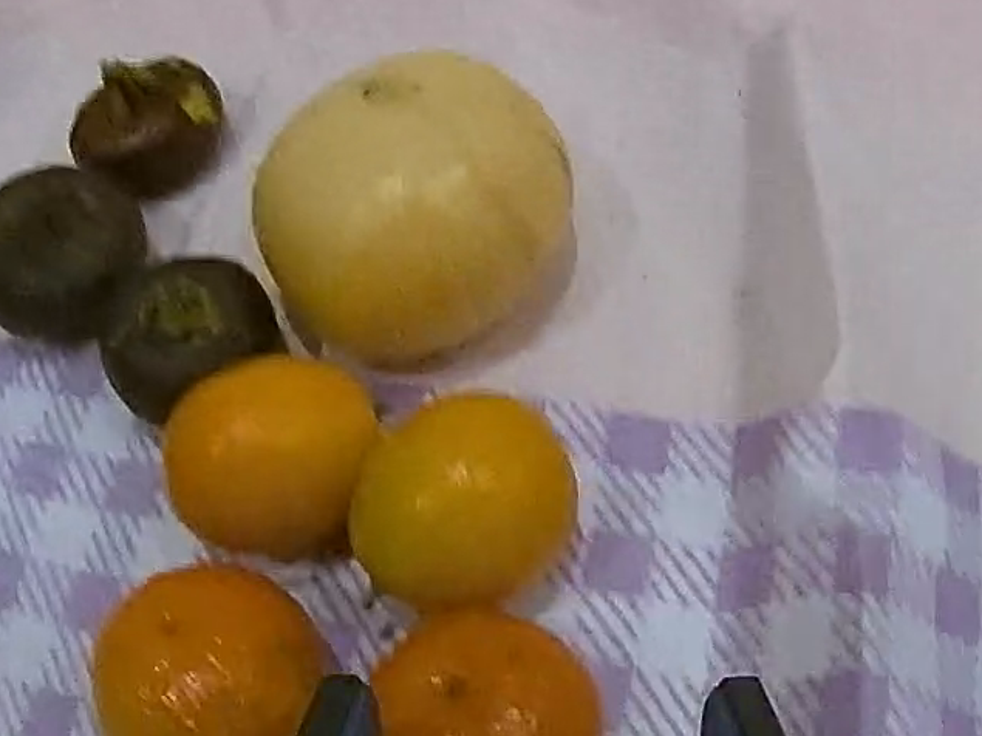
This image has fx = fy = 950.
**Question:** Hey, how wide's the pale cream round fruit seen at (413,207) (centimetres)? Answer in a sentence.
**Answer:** Measured across, the pale cream round fruit seen at (413,207) comes to 6.2 cm.

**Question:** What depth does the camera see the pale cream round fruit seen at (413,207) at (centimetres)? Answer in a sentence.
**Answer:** From where the picture was taken, the pale cream round fruit seen at (413,207) is about 16.3 cm away.

